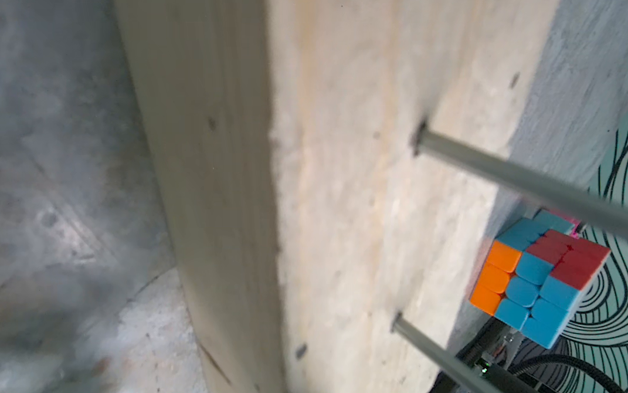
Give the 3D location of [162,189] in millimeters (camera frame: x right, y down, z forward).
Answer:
(-32, -1, 78)

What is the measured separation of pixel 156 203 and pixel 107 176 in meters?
0.013

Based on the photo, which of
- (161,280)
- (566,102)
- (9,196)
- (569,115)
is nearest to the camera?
(9,196)

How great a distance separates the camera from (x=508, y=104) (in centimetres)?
9.5

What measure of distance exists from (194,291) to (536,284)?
274 mm

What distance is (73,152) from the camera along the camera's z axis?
6.3cm

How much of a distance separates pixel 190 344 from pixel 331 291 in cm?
5.8

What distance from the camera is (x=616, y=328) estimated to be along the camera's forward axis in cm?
63.6

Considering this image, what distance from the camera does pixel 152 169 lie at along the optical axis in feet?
0.249

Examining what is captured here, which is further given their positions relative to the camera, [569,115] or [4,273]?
[569,115]

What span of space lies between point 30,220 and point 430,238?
80mm

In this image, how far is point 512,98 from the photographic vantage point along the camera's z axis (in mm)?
95

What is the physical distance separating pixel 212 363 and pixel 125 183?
2.21 inches

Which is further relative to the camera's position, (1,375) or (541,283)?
(541,283)

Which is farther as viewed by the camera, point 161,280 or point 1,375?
point 161,280

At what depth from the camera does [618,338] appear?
0.639 metres

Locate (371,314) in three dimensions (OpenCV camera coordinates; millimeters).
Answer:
(11, 23, 86)

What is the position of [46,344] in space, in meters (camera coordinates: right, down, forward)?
(-0.055, 0.029, 0.071)

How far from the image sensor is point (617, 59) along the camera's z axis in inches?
13.82

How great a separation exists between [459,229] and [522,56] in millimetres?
37

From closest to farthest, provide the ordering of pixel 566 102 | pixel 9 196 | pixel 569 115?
pixel 9 196
pixel 566 102
pixel 569 115

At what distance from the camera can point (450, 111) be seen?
76mm

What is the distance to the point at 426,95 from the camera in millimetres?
68
